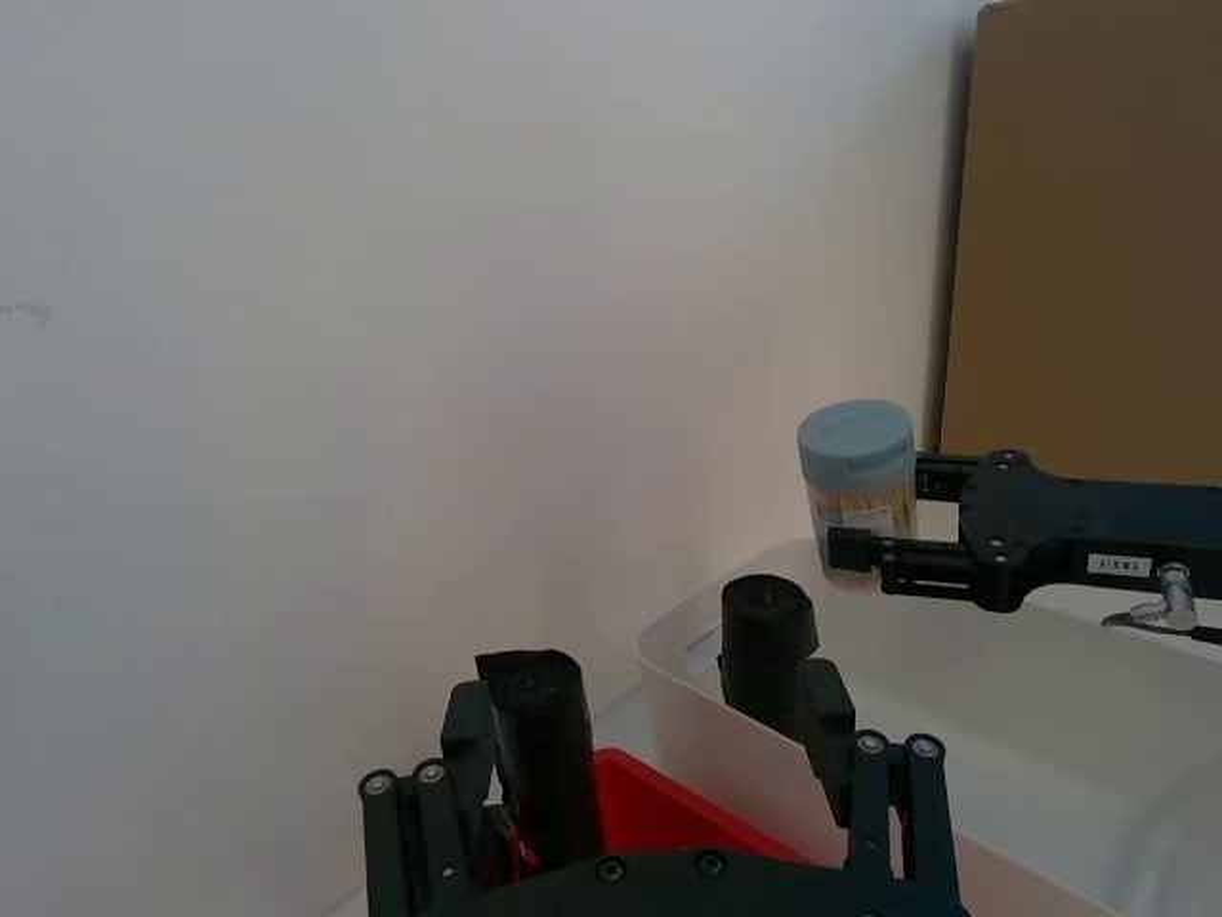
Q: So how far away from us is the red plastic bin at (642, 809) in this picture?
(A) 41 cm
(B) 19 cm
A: (A) 41 cm
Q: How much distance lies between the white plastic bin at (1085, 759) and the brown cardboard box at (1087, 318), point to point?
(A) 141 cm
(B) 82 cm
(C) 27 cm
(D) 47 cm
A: (D) 47 cm
